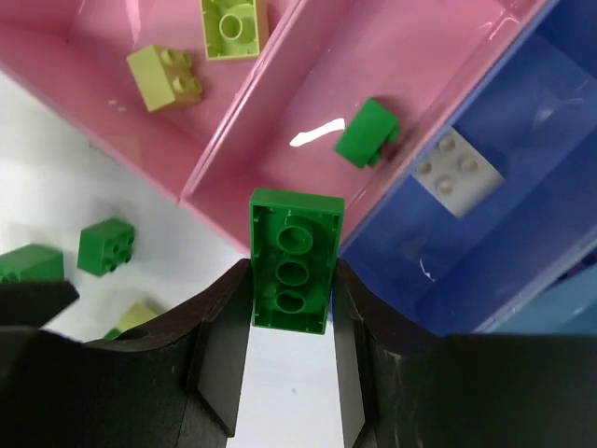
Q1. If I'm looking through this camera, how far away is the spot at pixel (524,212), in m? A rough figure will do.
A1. ~0.20 m.

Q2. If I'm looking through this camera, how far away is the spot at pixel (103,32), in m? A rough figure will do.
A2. ~0.24 m.

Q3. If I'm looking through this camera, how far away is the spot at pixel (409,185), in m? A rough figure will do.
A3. ~0.22 m.

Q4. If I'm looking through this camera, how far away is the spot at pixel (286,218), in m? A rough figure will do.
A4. ~0.13 m.

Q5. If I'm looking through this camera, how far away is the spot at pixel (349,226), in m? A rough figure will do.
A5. ~0.17 m.

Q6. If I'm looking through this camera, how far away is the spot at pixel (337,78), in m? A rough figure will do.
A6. ~0.21 m.

